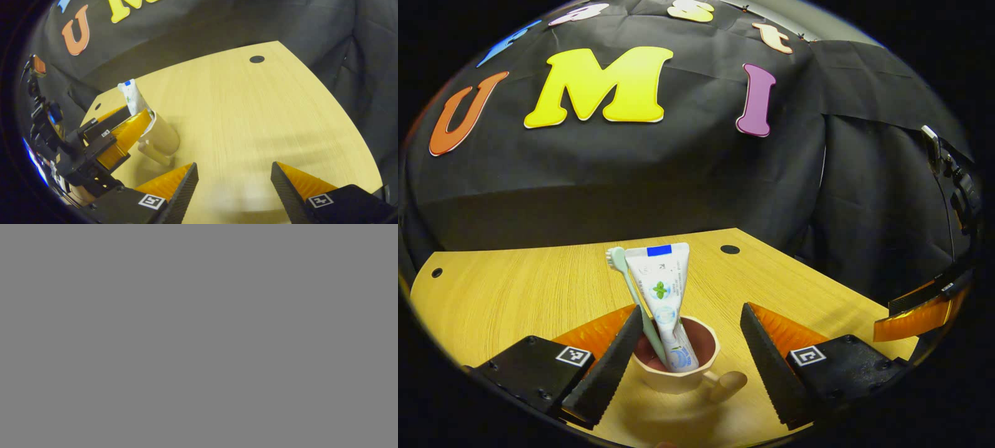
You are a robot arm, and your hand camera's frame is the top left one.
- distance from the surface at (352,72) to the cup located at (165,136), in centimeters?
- 87.0 cm
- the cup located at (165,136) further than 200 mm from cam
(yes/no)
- Yes
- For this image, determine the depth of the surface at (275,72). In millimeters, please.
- 405 mm
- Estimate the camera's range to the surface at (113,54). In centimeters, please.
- 62.2 cm
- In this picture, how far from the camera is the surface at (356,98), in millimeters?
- 431 mm
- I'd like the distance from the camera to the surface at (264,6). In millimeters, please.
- 392 mm
